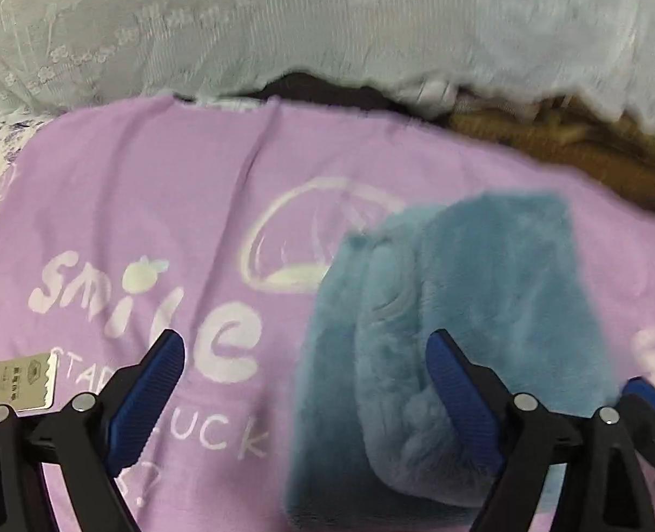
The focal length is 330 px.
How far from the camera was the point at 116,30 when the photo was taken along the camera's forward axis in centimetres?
37.3

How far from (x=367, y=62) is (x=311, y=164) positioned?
233 mm

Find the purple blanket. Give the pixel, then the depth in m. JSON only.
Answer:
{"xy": [146, 193], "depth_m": 0.298}

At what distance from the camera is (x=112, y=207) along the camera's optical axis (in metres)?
0.283

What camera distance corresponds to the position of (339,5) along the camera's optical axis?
1.209 feet

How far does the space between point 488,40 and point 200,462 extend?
565 mm

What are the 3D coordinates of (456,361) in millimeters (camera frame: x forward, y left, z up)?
(97, -41, -30)

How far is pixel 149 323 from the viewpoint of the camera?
219 mm

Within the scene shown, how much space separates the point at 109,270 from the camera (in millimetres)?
240

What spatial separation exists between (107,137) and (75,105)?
0.951ft

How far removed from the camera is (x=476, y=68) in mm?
391

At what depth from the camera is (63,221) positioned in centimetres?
27.3

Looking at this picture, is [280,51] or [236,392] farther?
[280,51]

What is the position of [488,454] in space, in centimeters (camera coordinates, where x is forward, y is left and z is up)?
(6.7, -4.1, -4.8)

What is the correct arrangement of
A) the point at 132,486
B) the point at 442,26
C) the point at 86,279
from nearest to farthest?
1. the point at 132,486
2. the point at 86,279
3. the point at 442,26

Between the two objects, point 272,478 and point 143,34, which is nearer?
point 272,478

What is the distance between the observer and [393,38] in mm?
393

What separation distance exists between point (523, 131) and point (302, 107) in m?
0.355
